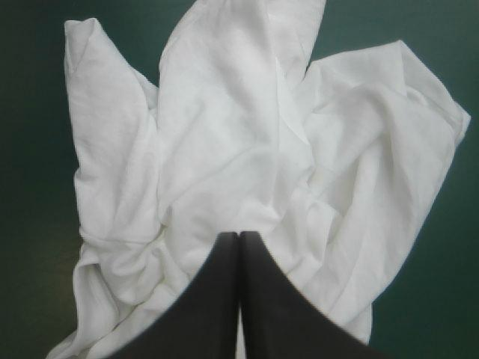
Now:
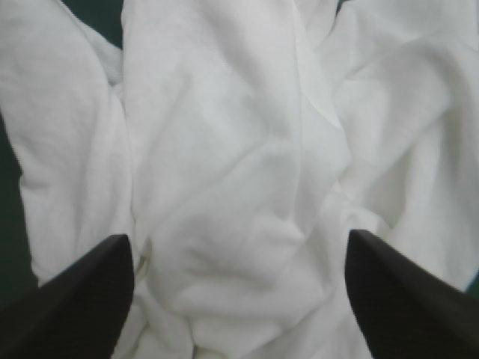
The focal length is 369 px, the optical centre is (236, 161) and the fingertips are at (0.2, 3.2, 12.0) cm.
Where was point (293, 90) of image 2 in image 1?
[274, 114]
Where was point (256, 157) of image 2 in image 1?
[246, 157]
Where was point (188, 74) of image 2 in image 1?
[203, 102]
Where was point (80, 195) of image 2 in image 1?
[120, 182]
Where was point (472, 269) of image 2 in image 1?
[405, 250]
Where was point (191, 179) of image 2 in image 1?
[200, 170]
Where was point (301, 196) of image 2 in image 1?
[277, 186]
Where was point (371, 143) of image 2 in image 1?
[330, 155]
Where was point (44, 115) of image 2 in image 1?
[102, 125]
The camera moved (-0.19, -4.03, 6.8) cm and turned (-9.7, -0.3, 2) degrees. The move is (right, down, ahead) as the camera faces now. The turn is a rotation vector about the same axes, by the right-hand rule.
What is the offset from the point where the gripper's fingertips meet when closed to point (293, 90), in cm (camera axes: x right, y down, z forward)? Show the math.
Match in image 1: (274, 114)
Lens distortion: small
With the camera's turn undone = (274, 114) rotated by (9.7, 0.3, -2) degrees = (275, 47)
Parallax in y = 47 - 90 = -43 px
Pixels from centre = 47 - 161 = -114 px
Depth = (focal length · move down - pixels from centre · move ahead) / parallax = (369 · (-4.03) - (-114) · 6.8) / (-43) = (-1487.07 - (-775.2)) / (-43) = -711.87 / (-43) = 16.6 cm
Right of the camera = (x - centre x) · depth / focal length = (293 - 236) · 16.6 / 369 = 2.6 cm
Down from the camera = (y - centre y) · depth / focal length = (90 - 161) · 16.6 / 369 = -3.2 cm
From the fingertips = (right, down, depth) - fingertips = (2.6, -3.2, 16.6) - (0.2, 3.2, 12.0) = (2.4, -6.4, 4.6) cm
Between the fingers? no
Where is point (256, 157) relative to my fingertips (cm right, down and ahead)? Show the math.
Match in image 1: (246, 157)
Lens distortion: small
With the camera's turn undone = (246, 157) rotated by (9.7, 0.3, -2) degrees = (247, 93)
Parallax in y = 93 - 157 = -64 px
Pixels from centre = 93 - 161 = -68 px
Depth = (focal length · move down - pixels from centre · move ahead) / parallax = (369 · (-4.03) - (-68) · 6.8) / (-64) = (-1487.07 - (-462.4)) / (-64) = -1024.67 / (-64) = 16.0 cm
Right of the camera = (x - centre x) · depth / focal length = (256 - 236) · 16.0 / 369 = 0.9 cm
Down from the camera = (y - centre y) · depth / focal length = (157 - 161) · 16.0 / 369 = -0.2 cm
From the fingertips = (right, down, depth) - fingertips = (0.9, -0.2, 16.0) - (0.2, 3.2, 12.0) = (0.7, -3.4, 4.0) cm
Between the fingers? no
